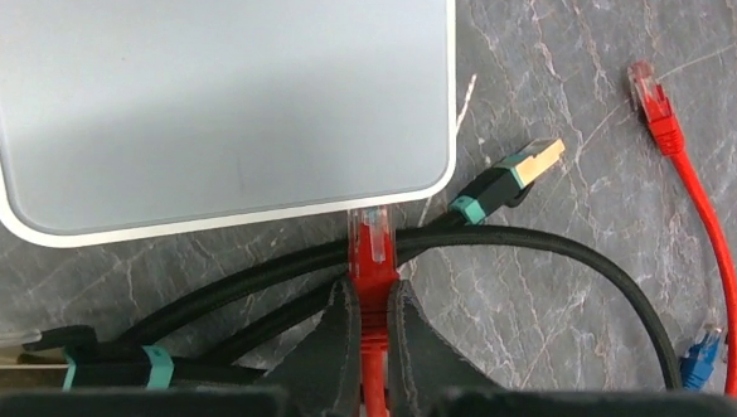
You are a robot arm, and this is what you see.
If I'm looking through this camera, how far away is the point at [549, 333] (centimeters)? 20.9 centimeters.
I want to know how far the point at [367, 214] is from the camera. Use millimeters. 141 millimeters.
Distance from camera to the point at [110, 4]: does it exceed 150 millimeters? No.
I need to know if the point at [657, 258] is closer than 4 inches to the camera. No.
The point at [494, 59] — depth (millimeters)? 178 millimeters.
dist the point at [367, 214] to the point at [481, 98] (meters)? 0.065 meters.
